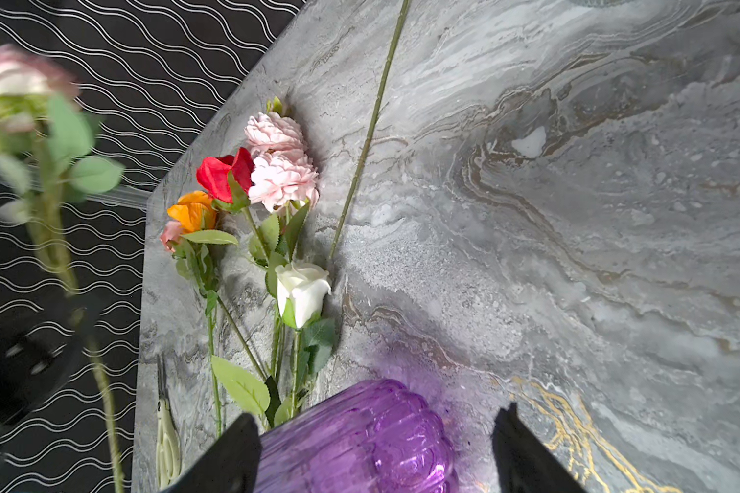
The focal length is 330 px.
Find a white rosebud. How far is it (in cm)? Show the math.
Location: (302, 278)
Edges: (277, 296), (330, 291)
Size in the image = √((330 − 277)² + (296 − 291)²) = 53 px
Physical size ≈ 4.8 cm
Depth = focal length × physical size ÷ size in the image = 330 × 4.8 ÷ 53 = 29.9 cm
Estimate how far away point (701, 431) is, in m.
0.150
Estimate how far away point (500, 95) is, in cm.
23.5
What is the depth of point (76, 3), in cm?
43.2
